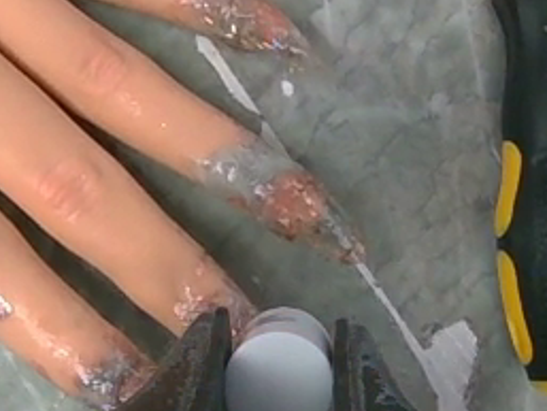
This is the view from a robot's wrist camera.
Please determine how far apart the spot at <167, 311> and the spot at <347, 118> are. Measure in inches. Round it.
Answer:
I get 2in.
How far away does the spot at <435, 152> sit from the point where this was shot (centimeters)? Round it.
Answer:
Close to 19cm.
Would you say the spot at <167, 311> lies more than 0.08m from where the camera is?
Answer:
yes
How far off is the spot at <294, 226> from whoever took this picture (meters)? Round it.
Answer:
0.17m from the camera.
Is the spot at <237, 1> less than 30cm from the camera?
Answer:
yes
